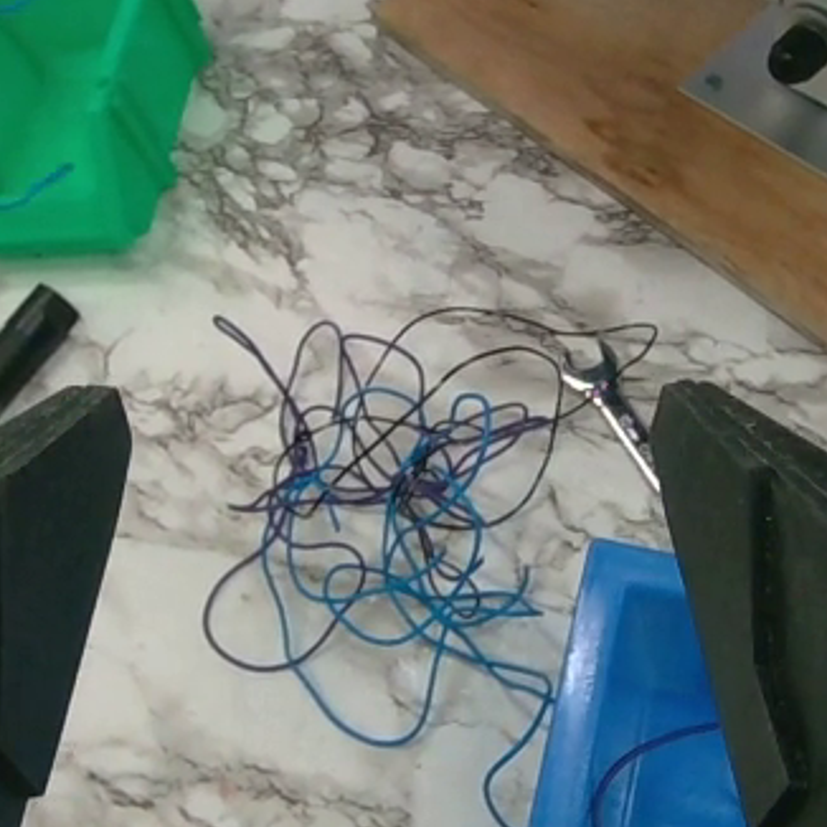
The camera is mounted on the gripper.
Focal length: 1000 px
* **left/right shift for the blue bin at (650, 698) (meters; positive means right):** 0.08
* **the silver wrench at (592, 381) offset from gripper (L/R) (meters; positive means right):** 0.08
* **camera-to-silver wrench at (592, 381) distance (meters):** 0.41
